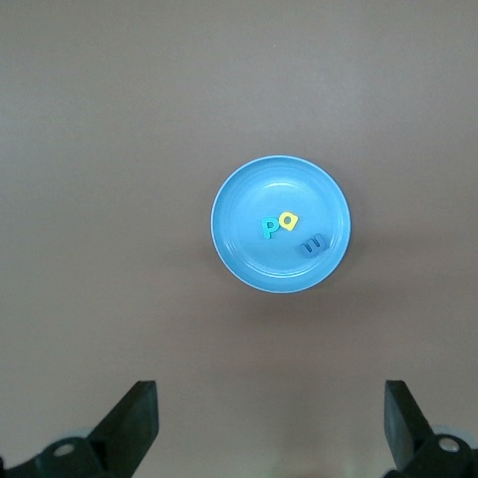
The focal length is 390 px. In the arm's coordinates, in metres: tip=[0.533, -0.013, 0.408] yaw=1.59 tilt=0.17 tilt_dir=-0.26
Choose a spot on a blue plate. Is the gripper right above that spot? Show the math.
Blue plate: pixel (263, 264)
Going straight down, the gripper lands at: (302, 216)
Error right in the picture ≈ -0.058 m
Error up in the picture ≈ -0.070 m
Picture right, in the arm's axes = (cos(yaw), sin(yaw)) = (cos(1.59), sin(1.59)) = (-0.019, 1.000)
Picture up, in the arm's axes = (-sin(yaw), cos(yaw)) = (-1.000, -0.019)
Move = error right × picture right + error up × picture up = -0.058 × (-0.019, 1.000) + (-0.070) × (-1.000, -0.019) = (0.071, -0.057) m
New position = tip + move = (0.533, -0.013) + (0.071, -0.057) = (0.604, -0.070) m
Length of the move = √(0.071² + (-0.057)²) = 0.091 m
Lined up (within 0.02 m)? 0.091 ≥ 0.02, so no
